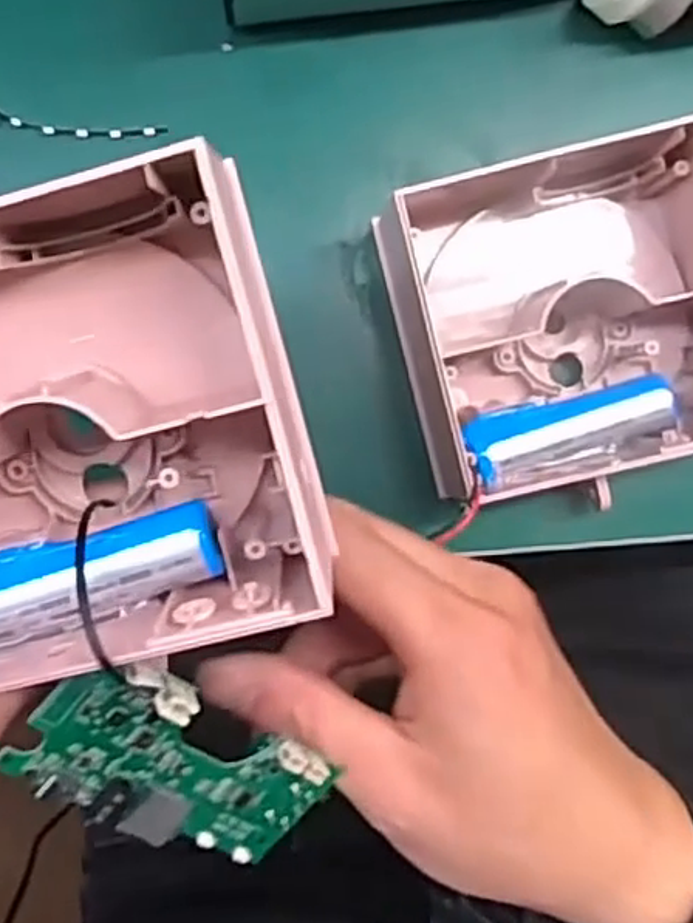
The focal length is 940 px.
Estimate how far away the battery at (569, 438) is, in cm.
31.1
